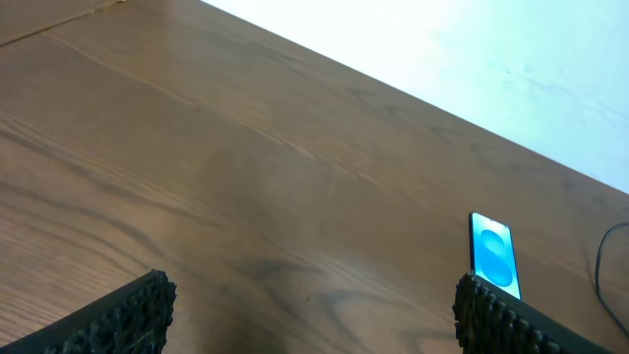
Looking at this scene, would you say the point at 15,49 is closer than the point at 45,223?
No

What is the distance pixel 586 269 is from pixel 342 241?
45.2 centimetres

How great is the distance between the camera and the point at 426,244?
48.1 centimetres

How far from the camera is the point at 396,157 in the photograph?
1.954 ft

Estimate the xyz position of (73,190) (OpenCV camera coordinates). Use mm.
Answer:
(-286, 15, 371)

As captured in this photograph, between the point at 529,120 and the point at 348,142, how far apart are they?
46.9 cm

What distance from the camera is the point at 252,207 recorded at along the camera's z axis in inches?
16.93

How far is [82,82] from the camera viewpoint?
482mm

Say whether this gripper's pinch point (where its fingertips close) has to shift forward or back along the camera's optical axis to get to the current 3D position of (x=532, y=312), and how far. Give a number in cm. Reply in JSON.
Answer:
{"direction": "back", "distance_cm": 2.6}

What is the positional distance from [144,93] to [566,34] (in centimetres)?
78.1

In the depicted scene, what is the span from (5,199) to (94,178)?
3.25 inches

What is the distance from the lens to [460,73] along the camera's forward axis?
0.714 metres

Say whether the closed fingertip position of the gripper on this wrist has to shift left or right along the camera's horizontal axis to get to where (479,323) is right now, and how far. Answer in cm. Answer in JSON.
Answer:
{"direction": "right", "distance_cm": 4.3}

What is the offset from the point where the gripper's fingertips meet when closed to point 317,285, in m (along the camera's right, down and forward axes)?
(0.002, 0.097, 0.292)

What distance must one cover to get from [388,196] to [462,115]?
0.389 m

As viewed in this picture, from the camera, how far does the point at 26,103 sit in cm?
42.8

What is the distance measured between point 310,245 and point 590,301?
467mm

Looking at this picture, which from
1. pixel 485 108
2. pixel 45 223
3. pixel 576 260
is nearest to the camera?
pixel 45 223

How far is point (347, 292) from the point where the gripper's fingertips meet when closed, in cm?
31.8

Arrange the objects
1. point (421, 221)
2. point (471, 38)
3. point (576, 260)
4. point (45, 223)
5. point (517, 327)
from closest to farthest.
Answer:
point (517, 327), point (45, 223), point (421, 221), point (576, 260), point (471, 38)

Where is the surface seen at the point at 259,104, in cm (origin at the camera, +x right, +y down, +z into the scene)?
(-10.2, -13.1, 57.4)

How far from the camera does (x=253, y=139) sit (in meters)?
0.514

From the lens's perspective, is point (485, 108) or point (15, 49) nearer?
point (15, 49)

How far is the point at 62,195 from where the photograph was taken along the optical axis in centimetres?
36.4

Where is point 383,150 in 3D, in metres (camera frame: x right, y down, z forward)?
(0.125, -0.050, 0.598)

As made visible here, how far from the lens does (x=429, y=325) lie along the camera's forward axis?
0.396 meters
